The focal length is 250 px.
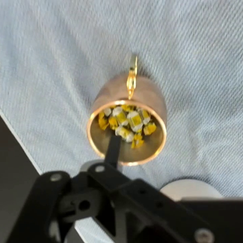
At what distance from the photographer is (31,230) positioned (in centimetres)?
8.2

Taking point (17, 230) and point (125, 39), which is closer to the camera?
point (17, 230)

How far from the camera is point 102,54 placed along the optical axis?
0.320m

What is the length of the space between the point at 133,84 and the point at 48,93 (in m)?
0.138

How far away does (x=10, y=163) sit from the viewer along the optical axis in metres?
0.439

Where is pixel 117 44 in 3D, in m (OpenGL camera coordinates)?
(-0.004, 0.096, -0.312)

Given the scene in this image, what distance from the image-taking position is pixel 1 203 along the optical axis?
49.4cm

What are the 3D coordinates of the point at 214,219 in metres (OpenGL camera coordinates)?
(0.032, -0.034, -0.084)

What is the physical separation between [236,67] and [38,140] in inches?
12.37

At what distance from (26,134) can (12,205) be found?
0.595 ft

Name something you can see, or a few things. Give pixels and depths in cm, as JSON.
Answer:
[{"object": "single handle", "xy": [132, 79], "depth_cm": 28.4}]

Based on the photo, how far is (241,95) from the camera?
340 millimetres

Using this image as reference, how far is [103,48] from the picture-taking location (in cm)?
31.7

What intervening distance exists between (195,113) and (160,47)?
112mm

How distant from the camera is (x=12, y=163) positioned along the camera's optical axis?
43.9 cm

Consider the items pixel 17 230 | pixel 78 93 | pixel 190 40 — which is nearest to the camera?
pixel 17 230

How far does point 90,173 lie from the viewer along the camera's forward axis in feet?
0.373

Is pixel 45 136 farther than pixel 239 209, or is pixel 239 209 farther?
pixel 45 136
